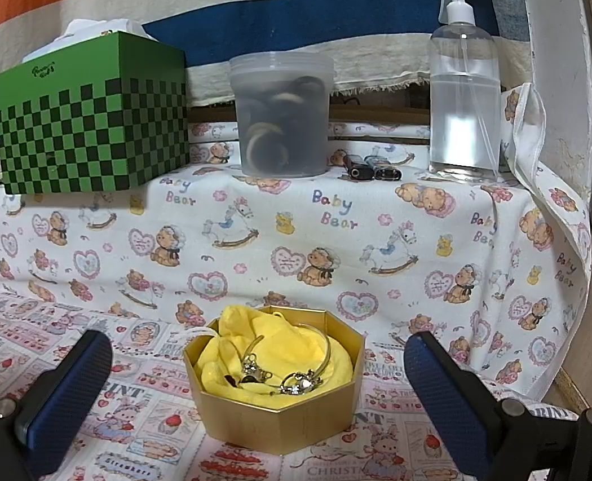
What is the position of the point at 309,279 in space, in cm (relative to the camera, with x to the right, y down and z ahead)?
(1.2, 3.3, 29.2)

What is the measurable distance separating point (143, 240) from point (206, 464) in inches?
7.84

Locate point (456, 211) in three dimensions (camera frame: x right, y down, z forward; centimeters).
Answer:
(12.9, -2.2, 25.4)

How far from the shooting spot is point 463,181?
267 mm

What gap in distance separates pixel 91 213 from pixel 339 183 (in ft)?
0.754

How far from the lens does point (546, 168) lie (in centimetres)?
27.5

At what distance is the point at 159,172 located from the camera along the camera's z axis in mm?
301

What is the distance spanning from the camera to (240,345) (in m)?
0.258

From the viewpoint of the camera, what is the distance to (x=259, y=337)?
26.6 centimetres

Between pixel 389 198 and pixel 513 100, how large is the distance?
0.552ft

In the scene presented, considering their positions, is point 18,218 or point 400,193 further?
point 18,218

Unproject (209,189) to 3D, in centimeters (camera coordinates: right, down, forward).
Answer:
(-7.0, -4.2, 27.3)

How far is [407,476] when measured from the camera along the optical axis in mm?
162

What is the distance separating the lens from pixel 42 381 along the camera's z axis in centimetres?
5.9

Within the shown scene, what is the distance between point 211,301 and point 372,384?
0.525 ft

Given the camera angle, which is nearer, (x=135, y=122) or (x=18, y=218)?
(x=135, y=122)

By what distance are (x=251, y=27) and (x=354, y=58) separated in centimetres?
11.7

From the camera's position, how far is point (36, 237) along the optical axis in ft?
0.987

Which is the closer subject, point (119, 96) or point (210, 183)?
point (119, 96)

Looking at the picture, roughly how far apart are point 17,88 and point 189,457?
0.345m

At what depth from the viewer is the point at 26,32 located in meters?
0.262
